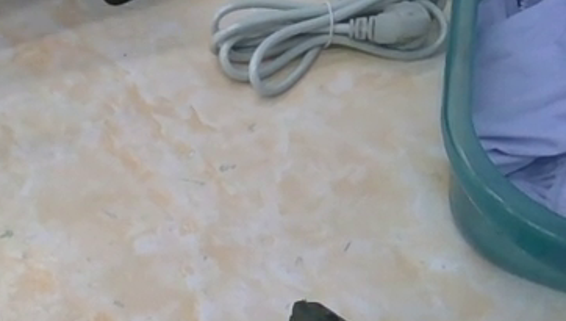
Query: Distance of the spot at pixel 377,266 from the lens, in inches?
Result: 16.1 inches
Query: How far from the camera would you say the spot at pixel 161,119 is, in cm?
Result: 45.7 centimetres
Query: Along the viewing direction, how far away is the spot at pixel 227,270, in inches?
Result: 15.5 inches
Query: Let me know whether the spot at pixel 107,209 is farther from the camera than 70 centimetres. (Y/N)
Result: N
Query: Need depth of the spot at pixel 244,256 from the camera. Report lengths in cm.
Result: 40.0 centimetres
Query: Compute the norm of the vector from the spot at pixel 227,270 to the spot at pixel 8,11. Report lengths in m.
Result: 0.276 metres
